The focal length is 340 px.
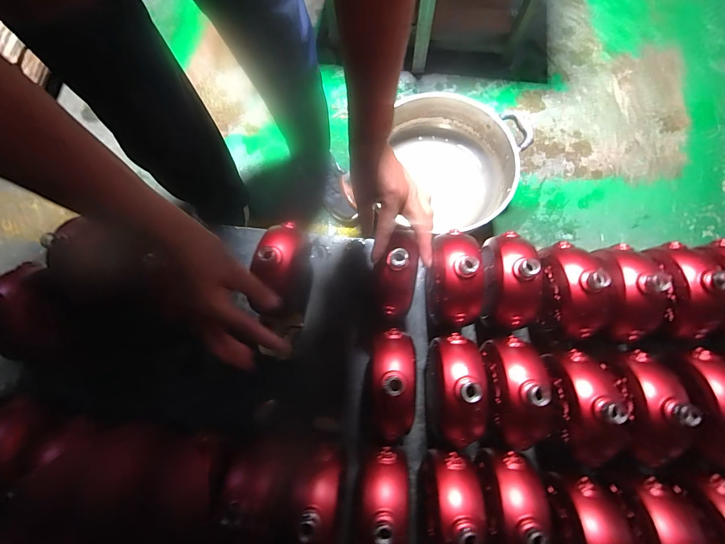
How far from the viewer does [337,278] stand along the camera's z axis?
1.963ft

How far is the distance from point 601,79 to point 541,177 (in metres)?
0.382

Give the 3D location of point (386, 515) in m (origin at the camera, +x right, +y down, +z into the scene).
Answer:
(0.027, 0.269, 0.380)

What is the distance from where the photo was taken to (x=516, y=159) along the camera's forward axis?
73.4 centimetres

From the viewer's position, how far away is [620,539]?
39.1 cm

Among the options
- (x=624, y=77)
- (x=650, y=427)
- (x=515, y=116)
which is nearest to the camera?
(x=650, y=427)

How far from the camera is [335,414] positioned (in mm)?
537

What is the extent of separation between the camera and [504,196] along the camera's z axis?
75.1 cm

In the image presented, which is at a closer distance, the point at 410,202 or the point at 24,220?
the point at 410,202

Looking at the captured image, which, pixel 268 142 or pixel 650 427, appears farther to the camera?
pixel 268 142

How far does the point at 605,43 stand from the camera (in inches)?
40.52

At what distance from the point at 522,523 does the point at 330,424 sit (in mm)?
275

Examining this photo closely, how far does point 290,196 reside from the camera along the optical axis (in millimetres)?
918

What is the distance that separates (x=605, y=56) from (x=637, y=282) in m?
0.939

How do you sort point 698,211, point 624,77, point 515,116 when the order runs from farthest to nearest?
point 624,77 → point 698,211 → point 515,116

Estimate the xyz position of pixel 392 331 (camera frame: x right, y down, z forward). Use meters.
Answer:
(0.041, 0.081, 0.472)

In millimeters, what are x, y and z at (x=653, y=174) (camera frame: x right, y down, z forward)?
(782, -262, 924)

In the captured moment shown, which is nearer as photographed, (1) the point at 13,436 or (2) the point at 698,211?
(1) the point at 13,436

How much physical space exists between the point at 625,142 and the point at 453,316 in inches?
34.05

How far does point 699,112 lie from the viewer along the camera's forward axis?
0.969 meters

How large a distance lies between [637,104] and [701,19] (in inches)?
13.94

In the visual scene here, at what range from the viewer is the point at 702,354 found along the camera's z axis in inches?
17.64

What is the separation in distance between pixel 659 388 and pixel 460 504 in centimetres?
28.0
